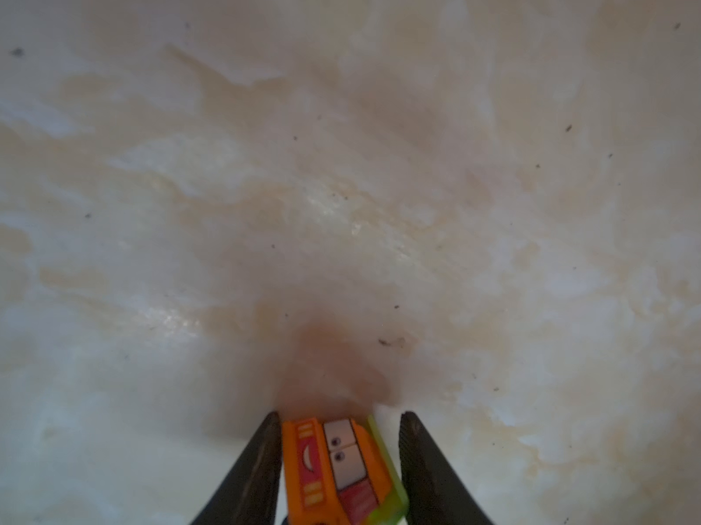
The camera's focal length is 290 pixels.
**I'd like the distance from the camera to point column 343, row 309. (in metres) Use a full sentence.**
The depth of point column 343, row 309 is 0.090m.

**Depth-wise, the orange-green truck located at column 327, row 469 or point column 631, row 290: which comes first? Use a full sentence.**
The nearer to the camera, of the orange-green truck located at column 327, row 469 and point column 631, row 290, is the orange-green truck located at column 327, row 469.

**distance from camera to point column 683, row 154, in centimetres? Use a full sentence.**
The camera is separated from point column 683, row 154 by 10.3cm.

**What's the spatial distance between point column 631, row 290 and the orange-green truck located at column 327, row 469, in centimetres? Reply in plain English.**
Straight-line distance, point column 631, row 290 to the orange-green truck located at column 327, row 469: 12.6cm.

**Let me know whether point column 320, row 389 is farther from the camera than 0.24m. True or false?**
false

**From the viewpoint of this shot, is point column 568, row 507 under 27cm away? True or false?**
true

